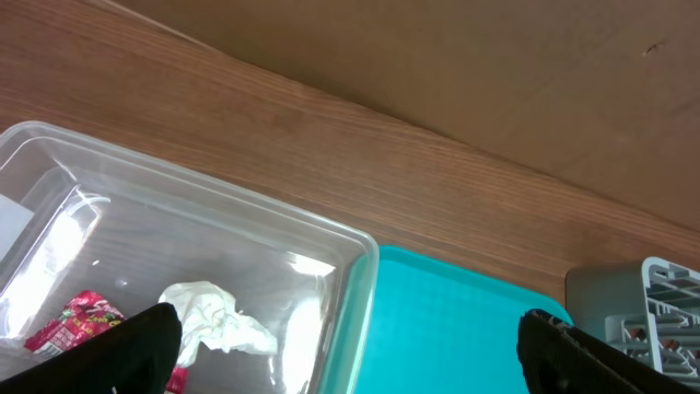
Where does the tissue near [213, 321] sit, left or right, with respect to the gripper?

Left.

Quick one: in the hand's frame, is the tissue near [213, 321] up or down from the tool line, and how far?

Down by 16.4 centimeters.

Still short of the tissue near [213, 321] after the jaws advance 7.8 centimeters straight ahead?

Yes.

